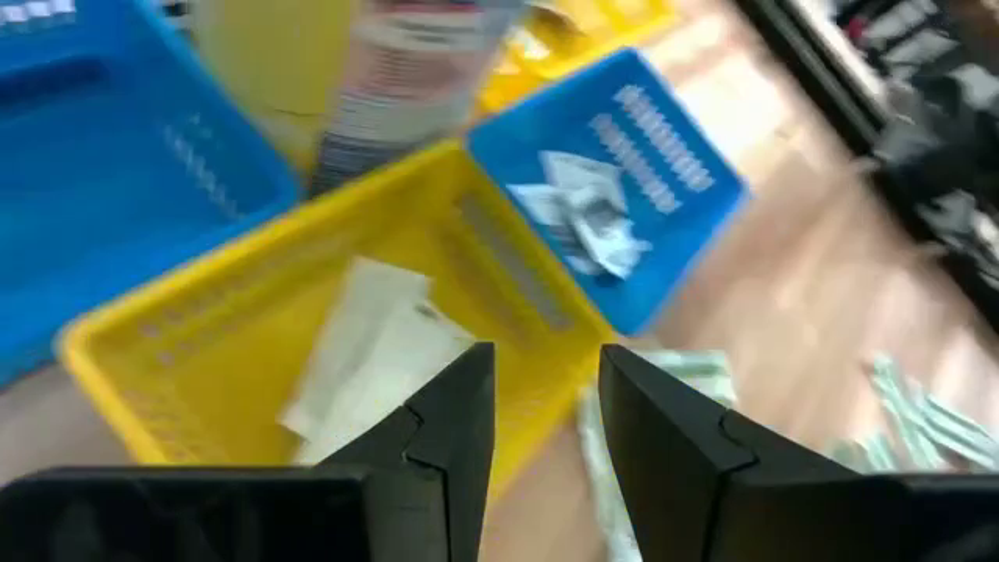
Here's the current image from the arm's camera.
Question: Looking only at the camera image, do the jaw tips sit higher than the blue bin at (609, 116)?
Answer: No.

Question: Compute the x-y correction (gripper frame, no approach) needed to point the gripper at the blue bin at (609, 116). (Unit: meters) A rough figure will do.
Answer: The in-plane displacement from the gripper axis to the blue bin at (609, 116) amounts to 0.06 meters to the right and 0.05 meters up.

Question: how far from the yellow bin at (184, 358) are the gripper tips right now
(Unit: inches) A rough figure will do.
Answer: The fingertips are 6 inches from the yellow bin at (184, 358).

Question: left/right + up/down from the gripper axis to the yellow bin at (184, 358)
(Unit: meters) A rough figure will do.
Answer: Aligning the claw with the yellow bin at (184, 358) in the gripper's frame takes 0.13 meters to the left and 0.03 meters down.

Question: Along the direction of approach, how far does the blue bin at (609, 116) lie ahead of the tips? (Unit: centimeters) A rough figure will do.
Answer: Looks like 24 centimeters.

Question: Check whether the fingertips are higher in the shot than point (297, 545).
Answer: Yes.

